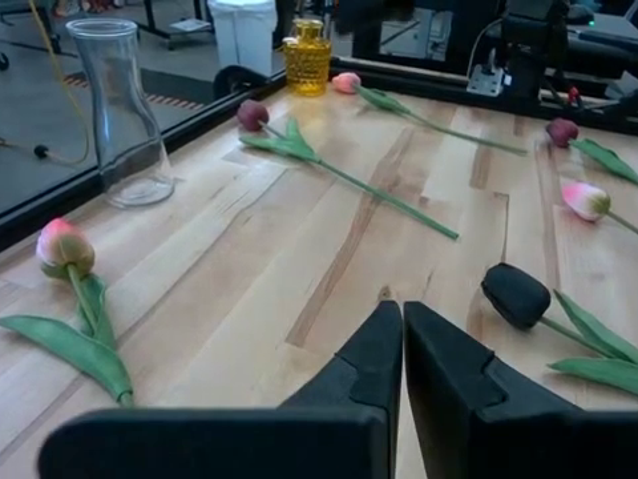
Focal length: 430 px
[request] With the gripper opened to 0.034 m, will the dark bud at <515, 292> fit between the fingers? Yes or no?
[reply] no
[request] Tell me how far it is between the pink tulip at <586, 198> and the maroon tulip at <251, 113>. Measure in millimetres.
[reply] 379 mm
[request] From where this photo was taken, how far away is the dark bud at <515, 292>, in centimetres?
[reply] 28.3 cm
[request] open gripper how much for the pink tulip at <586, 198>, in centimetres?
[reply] 3.0 cm
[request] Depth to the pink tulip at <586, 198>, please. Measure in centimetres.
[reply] 41.1 cm
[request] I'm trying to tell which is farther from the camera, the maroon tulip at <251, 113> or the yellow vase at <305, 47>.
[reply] the yellow vase
